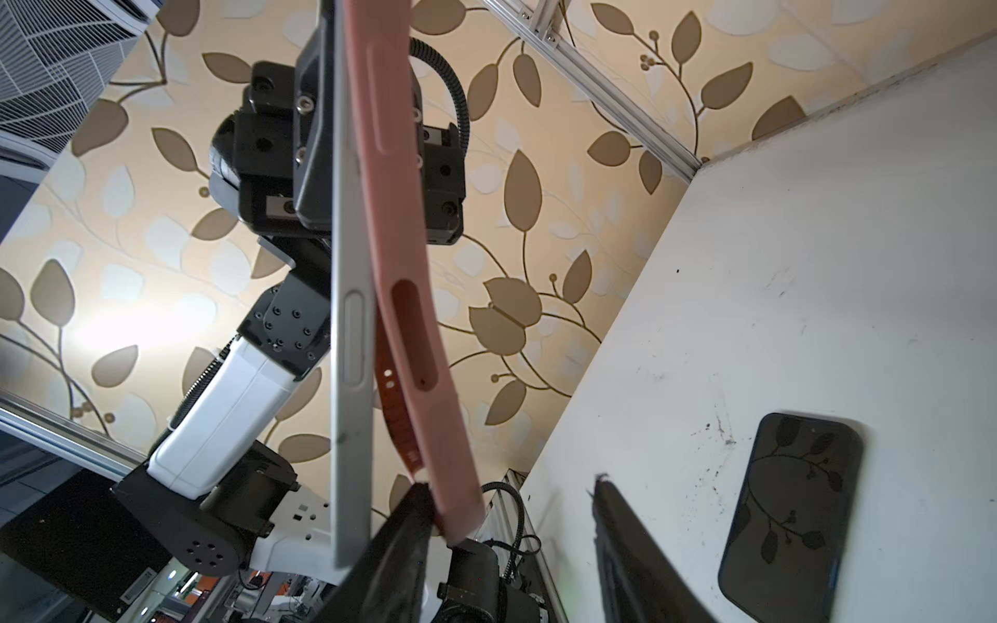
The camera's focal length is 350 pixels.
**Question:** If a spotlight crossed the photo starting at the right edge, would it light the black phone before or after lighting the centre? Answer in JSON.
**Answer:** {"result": "before"}

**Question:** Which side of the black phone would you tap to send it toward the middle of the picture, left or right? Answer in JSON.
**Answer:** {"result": "right"}

